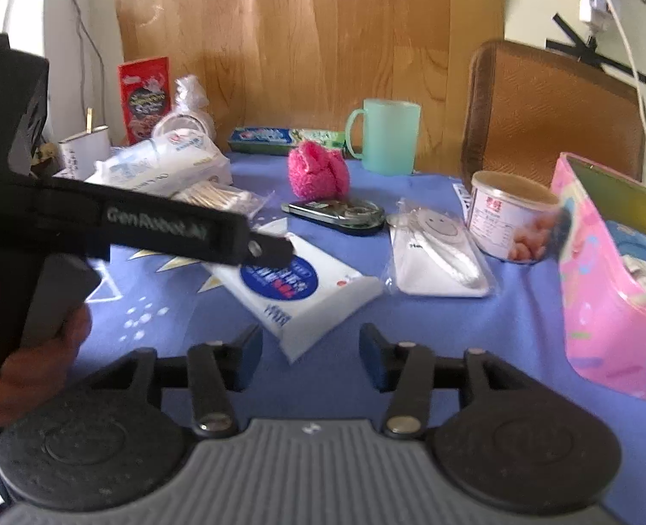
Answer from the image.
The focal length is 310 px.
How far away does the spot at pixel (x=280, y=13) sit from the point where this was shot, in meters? 0.417 m or so.
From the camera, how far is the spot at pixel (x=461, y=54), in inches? Approximately 15.1 in.
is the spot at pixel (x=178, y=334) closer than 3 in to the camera no
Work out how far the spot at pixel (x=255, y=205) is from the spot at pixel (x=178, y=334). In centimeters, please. They're about 15.0 cm apart.
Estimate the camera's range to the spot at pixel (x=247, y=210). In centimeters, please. 27.7 cm from the camera.
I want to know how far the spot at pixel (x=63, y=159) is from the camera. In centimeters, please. Somewhere near 36.6 cm.
